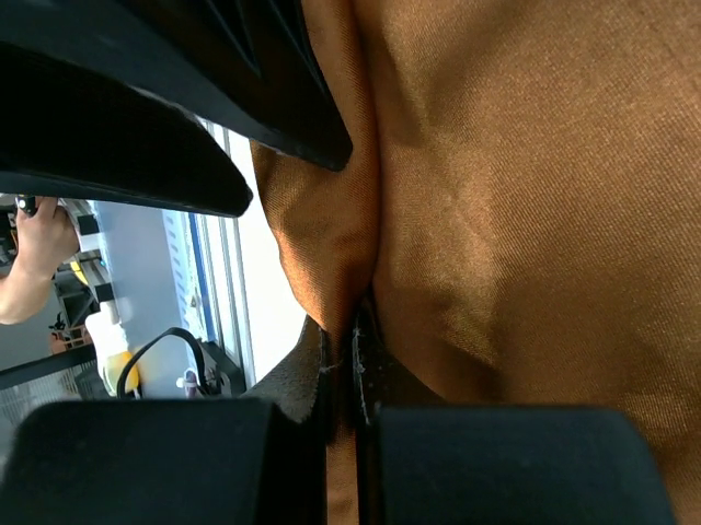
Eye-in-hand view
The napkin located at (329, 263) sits 126 mm from the camera.
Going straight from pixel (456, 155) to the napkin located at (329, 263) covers 46 mm.
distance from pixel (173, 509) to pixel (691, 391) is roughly 90 mm
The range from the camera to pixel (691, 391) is 78 mm.
